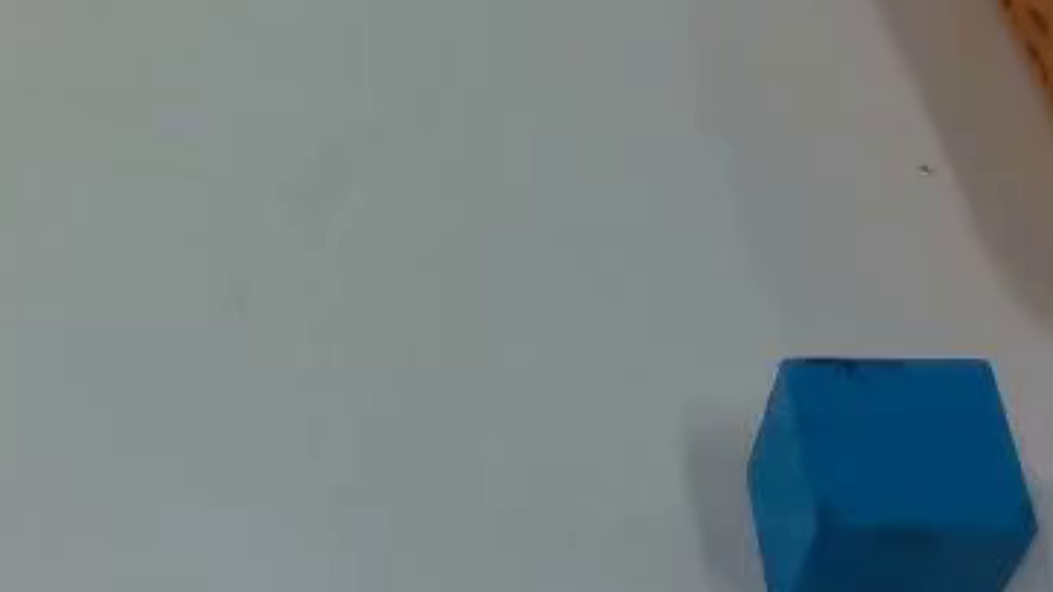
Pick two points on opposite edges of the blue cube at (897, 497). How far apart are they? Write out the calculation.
Physical size ≈ 7.0 cm
Opposite edges: (751, 497), (1028, 497)
Size in the image = 1028 − 751 = 277 px
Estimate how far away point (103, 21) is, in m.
0.601
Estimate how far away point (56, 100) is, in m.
0.576
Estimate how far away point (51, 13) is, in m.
0.604
